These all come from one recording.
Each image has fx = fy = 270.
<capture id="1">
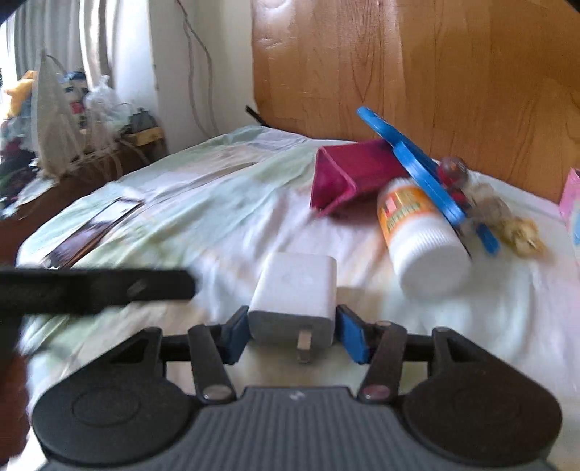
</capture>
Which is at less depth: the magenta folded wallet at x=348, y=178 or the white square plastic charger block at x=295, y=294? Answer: the white square plastic charger block
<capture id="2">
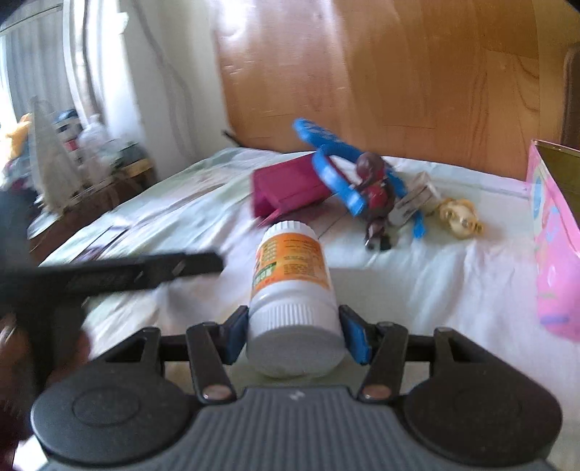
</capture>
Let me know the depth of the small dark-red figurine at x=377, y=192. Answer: 0.248 m
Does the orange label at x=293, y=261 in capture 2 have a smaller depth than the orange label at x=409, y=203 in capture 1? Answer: yes
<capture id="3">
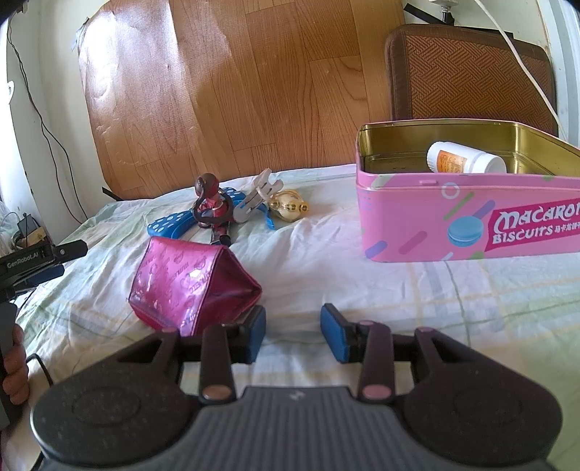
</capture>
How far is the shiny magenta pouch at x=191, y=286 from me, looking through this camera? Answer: 0.160 m
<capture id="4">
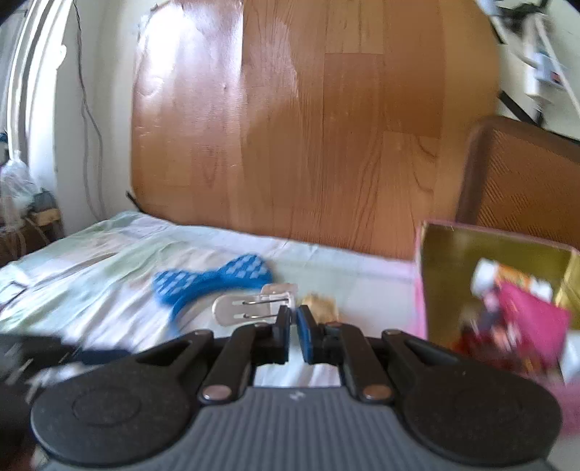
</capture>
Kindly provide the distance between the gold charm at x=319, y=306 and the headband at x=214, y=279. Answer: 0.143 m
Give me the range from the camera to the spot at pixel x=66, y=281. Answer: 0.304 m
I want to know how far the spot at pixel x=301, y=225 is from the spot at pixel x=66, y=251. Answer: 0.493 m
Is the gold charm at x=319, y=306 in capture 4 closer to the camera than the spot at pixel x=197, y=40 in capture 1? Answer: yes
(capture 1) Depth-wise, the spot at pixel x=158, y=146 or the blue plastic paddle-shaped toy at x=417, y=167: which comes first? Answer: the blue plastic paddle-shaped toy at x=417, y=167
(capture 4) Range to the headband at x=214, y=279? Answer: 0.323 m
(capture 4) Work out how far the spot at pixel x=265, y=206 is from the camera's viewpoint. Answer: 0.474 m
